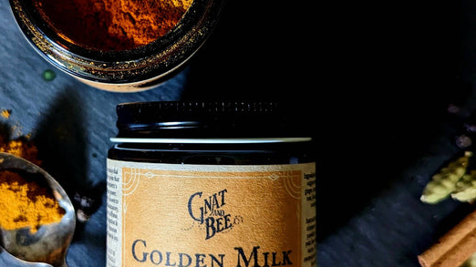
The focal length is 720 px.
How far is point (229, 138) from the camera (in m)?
0.201
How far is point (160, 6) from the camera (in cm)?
21.6
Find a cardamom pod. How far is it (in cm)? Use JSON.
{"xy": [445, 179], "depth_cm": 24.6}
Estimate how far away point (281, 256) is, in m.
0.208
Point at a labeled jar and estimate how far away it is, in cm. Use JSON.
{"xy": [211, 223], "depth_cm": 20.1}
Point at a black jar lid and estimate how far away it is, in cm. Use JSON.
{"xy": [209, 119], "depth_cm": 20.0}
